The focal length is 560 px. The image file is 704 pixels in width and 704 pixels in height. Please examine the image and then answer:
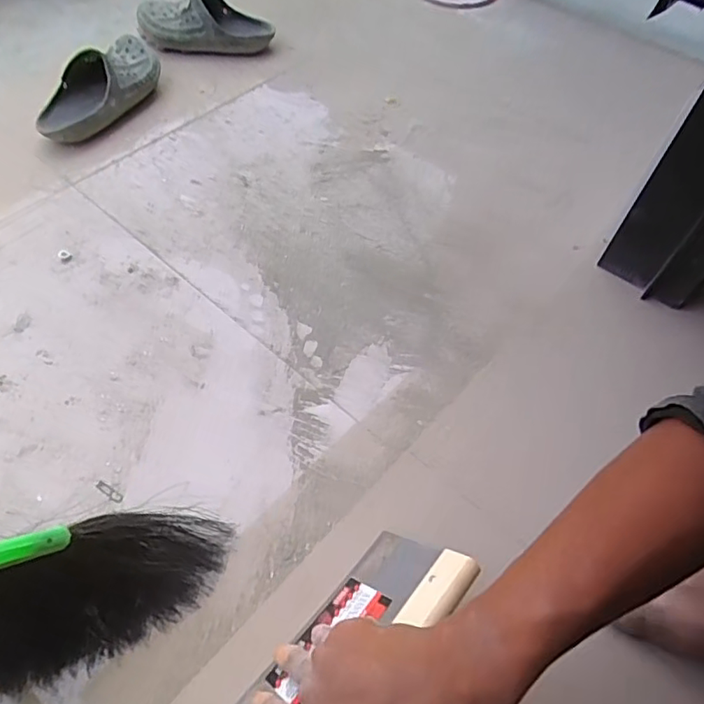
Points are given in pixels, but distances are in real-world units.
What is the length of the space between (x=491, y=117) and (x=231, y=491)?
0.74 meters

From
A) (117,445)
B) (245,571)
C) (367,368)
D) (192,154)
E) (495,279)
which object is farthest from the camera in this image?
(192,154)

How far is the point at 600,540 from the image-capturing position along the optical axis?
0.33m

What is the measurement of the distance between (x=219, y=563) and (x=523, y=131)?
2.672ft

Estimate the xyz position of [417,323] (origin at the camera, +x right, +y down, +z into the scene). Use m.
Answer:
(0.076, -0.033, 0.657)

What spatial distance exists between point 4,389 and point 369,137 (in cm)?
60.5

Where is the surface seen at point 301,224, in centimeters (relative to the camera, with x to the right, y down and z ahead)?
(-6.8, -17.0, 74.5)

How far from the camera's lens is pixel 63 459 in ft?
1.76

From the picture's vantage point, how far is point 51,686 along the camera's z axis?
43.1cm

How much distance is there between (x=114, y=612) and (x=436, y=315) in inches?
17.53

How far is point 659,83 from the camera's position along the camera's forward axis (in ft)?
3.37

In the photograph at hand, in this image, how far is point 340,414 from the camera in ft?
1.92

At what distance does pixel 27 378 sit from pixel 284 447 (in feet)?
0.95

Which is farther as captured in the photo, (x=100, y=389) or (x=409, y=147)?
(x=409, y=147)

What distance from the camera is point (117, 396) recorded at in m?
0.58

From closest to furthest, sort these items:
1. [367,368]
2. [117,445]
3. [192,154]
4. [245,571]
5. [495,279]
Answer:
[245,571]
[117,445]
[367,368]
[495,279]
[192,154]

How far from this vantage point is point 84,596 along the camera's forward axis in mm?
442

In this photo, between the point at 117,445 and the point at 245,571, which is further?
the point at 117,445

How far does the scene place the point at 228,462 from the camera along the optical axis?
0.55 meters

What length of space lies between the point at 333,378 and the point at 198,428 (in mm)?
152

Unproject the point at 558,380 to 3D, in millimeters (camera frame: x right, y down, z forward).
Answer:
(229, 32, 640)

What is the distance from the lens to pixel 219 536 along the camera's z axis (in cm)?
50.0

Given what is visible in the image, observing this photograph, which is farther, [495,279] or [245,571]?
[495,279]
